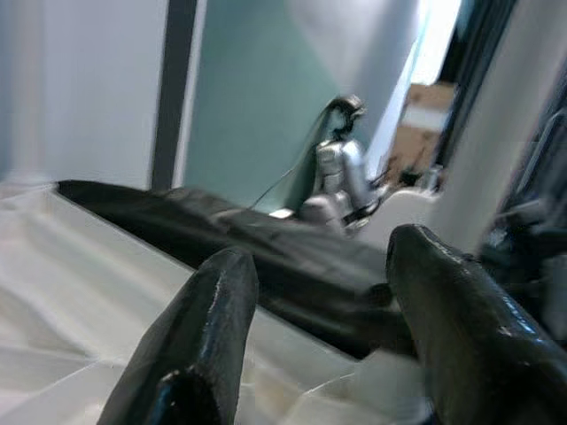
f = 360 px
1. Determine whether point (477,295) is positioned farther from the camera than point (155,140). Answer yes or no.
No.
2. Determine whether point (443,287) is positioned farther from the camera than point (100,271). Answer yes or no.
No.
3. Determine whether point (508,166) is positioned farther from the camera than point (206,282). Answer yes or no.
Yes.
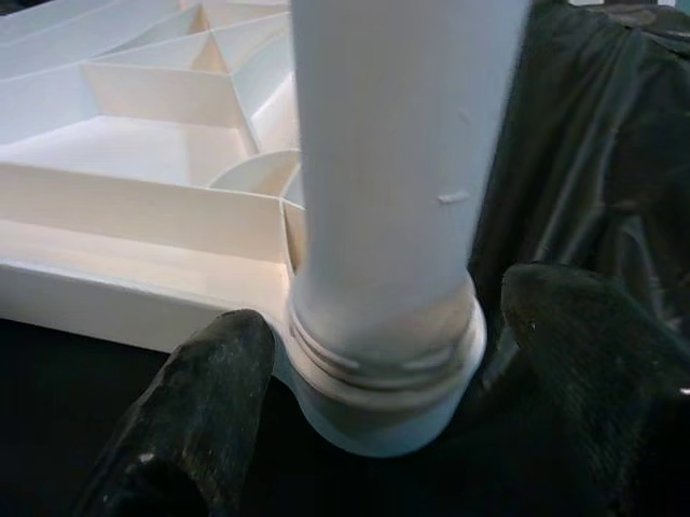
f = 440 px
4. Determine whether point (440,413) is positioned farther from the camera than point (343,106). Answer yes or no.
Yes.
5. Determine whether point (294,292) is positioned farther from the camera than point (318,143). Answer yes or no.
Yes.
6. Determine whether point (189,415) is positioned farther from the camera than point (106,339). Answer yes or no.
No.
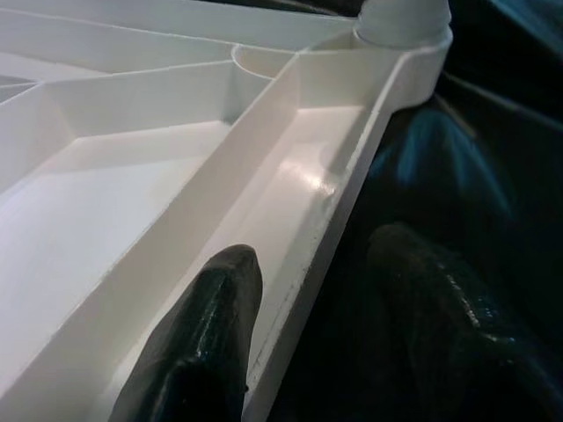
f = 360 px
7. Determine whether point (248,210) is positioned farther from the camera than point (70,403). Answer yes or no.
Yes.
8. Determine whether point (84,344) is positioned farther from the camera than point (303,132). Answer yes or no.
No.
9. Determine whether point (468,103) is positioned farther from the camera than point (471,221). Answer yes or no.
Yes.
